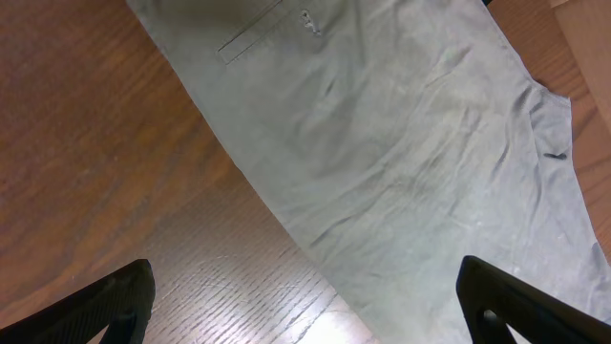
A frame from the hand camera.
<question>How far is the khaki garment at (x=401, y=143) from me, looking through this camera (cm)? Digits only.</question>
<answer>26.5</answer>
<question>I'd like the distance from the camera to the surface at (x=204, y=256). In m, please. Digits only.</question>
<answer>0.261</answer>
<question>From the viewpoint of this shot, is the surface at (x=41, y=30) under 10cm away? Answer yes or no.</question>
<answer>No.</answer>
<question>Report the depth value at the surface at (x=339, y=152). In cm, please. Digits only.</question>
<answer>25.0</answer>
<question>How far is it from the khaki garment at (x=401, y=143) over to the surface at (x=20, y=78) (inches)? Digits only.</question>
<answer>11.6</answer>
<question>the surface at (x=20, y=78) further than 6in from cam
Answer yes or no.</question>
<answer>Yes.</answer>
